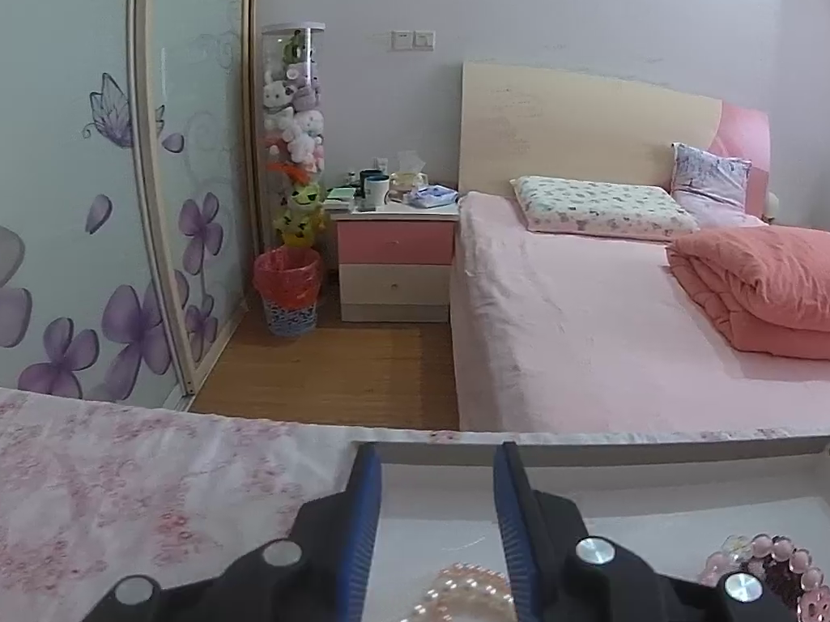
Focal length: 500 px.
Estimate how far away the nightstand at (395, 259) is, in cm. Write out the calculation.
Real span ≈ 45.6 cm
Edges: (395, 203), (395, 321)
Span in pixels = 321 - 203 = 118 px
Distance = focal length × real span / span in pixels = 500 × 45.6 / 118 = 193.2 cm
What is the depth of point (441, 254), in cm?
181.9
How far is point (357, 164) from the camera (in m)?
2.00
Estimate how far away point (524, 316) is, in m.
1.13
